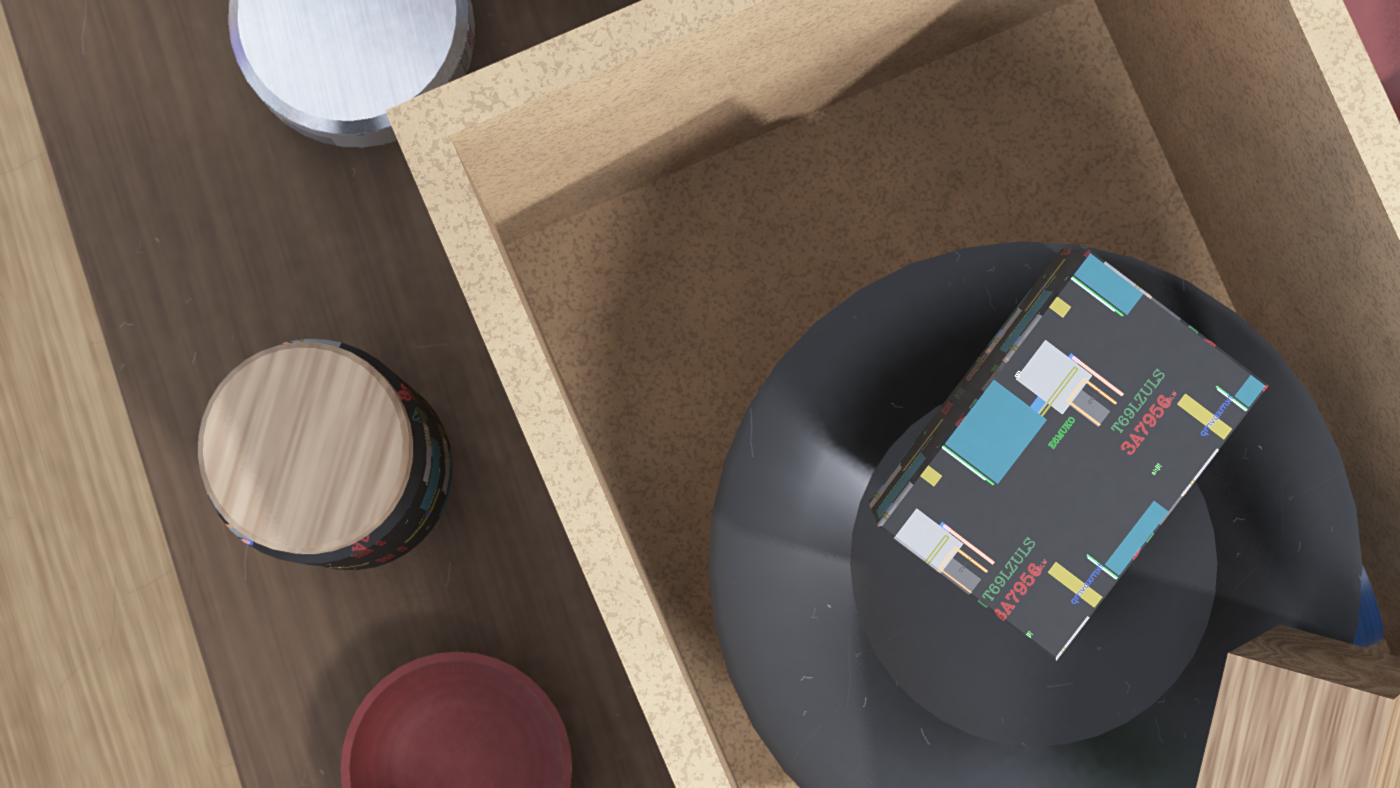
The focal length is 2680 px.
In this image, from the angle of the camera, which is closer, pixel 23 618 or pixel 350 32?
pixel 350 32

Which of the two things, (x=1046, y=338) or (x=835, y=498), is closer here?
(x=1046, y=338)

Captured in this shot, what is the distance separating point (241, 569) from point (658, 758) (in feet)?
0.539

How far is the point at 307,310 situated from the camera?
0.968 m

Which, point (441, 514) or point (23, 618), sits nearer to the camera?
point (441, 514)

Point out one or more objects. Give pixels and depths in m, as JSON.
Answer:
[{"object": "box", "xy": [1064, 448], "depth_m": 0.766}]

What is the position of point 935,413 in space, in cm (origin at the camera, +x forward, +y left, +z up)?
(86.8, -7.6, -0.6)

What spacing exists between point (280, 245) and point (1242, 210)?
0.342m

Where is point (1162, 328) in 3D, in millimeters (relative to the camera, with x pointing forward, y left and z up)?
(763, -132, 19)

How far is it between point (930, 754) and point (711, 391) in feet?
0.551

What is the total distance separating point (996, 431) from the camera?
766 mm

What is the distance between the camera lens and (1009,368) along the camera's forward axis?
765mm

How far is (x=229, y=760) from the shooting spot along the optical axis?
184.7cm

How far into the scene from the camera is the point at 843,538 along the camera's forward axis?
874mm

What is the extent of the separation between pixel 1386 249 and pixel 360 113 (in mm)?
365

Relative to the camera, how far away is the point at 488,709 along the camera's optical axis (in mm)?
951

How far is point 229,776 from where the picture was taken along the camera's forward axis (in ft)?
6.058

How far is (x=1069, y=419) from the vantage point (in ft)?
2.512
